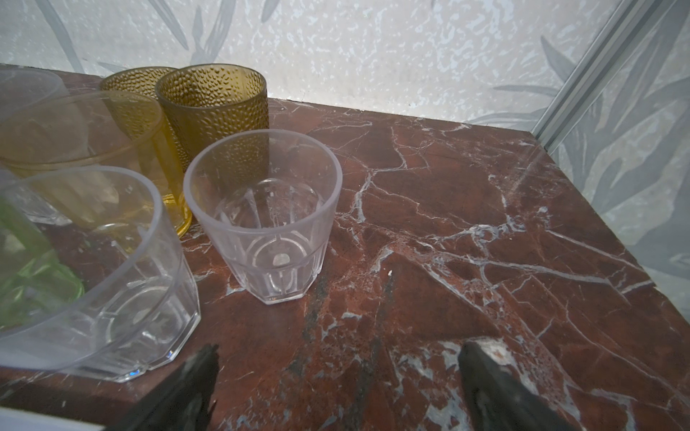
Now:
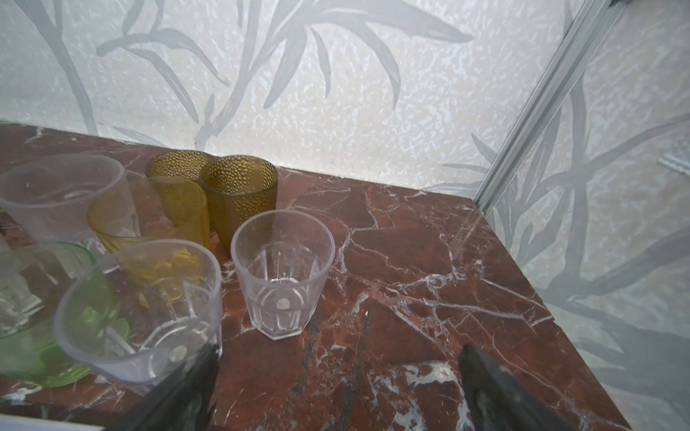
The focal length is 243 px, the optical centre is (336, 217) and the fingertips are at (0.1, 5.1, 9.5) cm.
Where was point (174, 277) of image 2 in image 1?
[124, 223]
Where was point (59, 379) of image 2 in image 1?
out of view
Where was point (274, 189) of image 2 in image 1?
[261, 107]
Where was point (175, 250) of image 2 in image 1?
[114, 183]
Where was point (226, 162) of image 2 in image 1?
[199, 74]
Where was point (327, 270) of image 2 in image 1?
[334, 213]
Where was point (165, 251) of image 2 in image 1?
[101, 184]
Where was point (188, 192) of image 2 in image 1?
[141, 107]
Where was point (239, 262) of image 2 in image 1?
[195, 199]
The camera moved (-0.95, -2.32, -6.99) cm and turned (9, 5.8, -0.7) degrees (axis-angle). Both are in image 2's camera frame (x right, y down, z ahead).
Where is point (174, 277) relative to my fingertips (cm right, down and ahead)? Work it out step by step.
Match in image 1: (124, 223)
Lens distortion: small
Corrected for the turn = (124, 223) rotated by (-9, -5.8, 0.7) degrees = (72, 261)
Disparity in x = 72 - 174 = -102 px
Pixels from centre = 72 - 336 = -264 px
Depth = (focal length · move right - pixels from centre · move ahead) / disparity = (243 · (-0.95) - (-264) · (-6.99)) / (-102) = (-230.85 - 1845.36) / (-102) = -2076.21 / (-102) = 20.4 cm
Right of the camera ≈ -13.7 cm
Down from the camera ≈ 4.8 cm
Offset = (right, down, depth) - fingertips = (-13.7, 4.8, 20.4) - (0.1, 5.1, 9.5) = (-13.8, -0.3, 10.9) cm
Between the fingers? no
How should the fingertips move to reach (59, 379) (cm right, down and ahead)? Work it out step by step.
Match in image 1: out of view, so can't triangulate
Depth by eye ≈ 17.8 cm
Right of the camera ≈ -20.4 cm
Down from the camera ≈ 11.2 cm
Offset = (right, down, depth) - fingertips = (-20.4, 11.2, 17.8) - (0.1, 5.1, 9.5) = (-20.5, 6.1, 8.3) cm
Between the fingers? no
